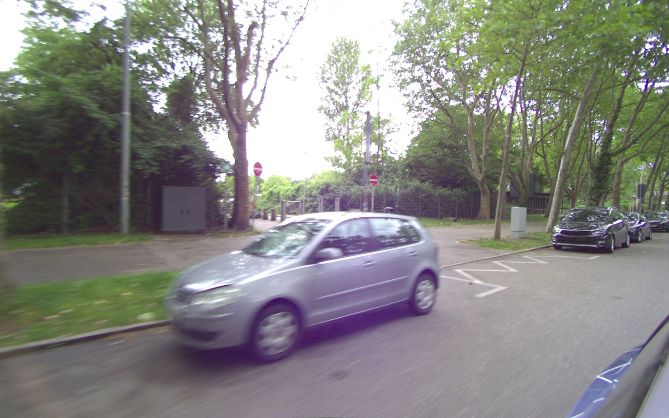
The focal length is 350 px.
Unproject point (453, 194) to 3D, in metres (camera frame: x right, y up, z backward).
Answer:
(10.03, 0.79, -28.04)

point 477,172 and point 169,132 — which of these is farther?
point 477,172

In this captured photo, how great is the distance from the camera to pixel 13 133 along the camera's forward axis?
406 inches

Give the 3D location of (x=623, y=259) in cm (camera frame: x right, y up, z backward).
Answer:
(846, -152, -998)

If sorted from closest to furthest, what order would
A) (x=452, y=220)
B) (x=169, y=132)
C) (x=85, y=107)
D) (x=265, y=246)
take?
(x=265, y=246), (x=85, y=107), (x=169, y=132), (x=452, y=220)

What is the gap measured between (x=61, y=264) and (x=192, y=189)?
20.9 ft

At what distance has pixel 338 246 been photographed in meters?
5.83

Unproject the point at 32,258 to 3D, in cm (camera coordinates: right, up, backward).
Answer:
(-662, -114, -770)

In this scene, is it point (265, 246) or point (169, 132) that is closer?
point (265, 246)

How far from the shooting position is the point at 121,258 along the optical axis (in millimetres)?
8078

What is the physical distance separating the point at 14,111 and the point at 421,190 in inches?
863

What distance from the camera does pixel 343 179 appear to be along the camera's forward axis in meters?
31.6

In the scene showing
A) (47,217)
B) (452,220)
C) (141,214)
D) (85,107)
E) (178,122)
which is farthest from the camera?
(452,220)

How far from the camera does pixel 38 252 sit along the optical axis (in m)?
8.36

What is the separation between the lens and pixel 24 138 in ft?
35.1

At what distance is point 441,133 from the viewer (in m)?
26.4

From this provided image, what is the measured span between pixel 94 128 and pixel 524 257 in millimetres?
15536

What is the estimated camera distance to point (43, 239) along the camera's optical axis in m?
9.90

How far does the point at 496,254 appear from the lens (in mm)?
10775

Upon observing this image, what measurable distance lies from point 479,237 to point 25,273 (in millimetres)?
14873

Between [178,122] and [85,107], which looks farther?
[178,122]

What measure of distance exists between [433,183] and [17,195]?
25320 mm

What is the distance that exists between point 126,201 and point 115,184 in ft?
2.23
